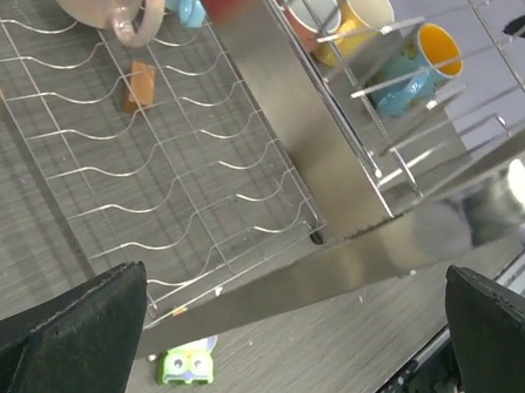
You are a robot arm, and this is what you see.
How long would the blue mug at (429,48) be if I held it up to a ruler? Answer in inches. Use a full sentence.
The actual length of the blue mug at (429,48) is close to 5.5 in.

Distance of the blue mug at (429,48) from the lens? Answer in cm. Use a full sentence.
The blue mug at (429,48) appears at a camera distance of 70.3 cm.

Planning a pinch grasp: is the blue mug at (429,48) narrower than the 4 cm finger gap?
No

